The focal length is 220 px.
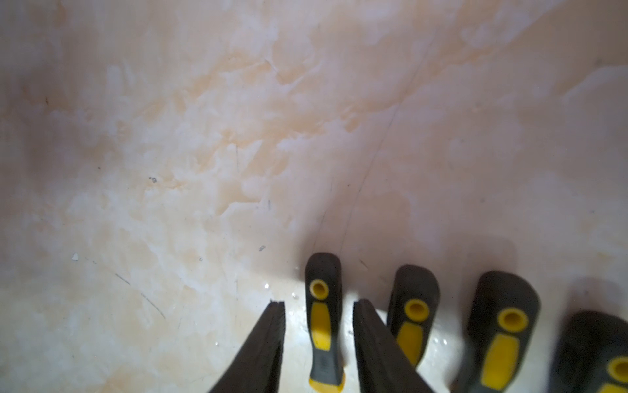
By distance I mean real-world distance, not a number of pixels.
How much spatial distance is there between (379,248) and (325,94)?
6.7cm

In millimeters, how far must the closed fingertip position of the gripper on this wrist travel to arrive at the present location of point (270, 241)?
40

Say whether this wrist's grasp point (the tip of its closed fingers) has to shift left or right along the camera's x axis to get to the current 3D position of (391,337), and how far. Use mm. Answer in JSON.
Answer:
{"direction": "right", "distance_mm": 25}

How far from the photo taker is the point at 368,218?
0.318 ft

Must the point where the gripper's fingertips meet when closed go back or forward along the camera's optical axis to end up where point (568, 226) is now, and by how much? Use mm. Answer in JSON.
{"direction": "back", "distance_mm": 17}

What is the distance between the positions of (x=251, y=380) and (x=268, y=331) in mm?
18

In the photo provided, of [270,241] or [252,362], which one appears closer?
[252,362]

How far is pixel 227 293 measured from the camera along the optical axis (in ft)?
0.403

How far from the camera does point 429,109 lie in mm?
86

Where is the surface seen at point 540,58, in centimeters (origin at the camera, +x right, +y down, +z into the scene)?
(7.8, -4.4, 7.5)

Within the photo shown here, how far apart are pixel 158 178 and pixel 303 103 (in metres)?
0.095

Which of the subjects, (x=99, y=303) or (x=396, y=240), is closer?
(x=396, y=240)

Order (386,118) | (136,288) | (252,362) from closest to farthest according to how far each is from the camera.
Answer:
(252,362)
(386,118)
(136,288)

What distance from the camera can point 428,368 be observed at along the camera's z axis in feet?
0.317

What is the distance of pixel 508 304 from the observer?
73 mm

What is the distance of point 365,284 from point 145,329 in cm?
14.9

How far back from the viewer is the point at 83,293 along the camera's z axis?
15.9 centimetres

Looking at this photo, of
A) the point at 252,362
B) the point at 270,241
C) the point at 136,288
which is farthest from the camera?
the point at 136,288

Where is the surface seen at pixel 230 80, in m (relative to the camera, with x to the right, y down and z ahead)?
(-0.041, -0.052, 0.108)

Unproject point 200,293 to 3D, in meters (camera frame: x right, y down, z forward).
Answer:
(-0.066, 0.054, 0.128)

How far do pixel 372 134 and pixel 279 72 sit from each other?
5.0cm

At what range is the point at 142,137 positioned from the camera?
128 millimetres

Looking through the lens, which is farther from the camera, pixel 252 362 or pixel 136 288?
pixel 136 288

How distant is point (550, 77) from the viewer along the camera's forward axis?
75 mm

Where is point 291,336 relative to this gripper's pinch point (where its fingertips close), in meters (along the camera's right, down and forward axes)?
(-0.012, 0.018, 0.019)

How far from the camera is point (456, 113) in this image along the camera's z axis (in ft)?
0.275

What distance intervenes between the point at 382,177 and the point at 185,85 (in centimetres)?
10.9
